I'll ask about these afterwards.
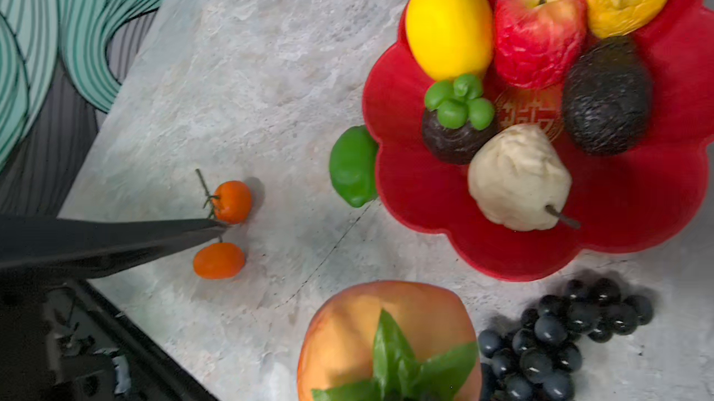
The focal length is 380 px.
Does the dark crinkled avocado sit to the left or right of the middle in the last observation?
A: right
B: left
A: right
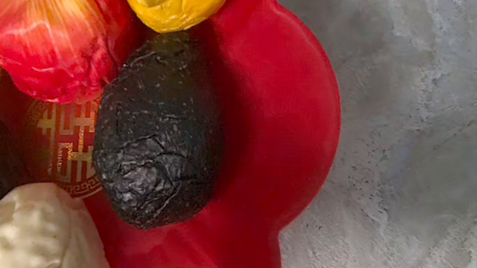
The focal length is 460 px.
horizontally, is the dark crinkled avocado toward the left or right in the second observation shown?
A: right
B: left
B: left
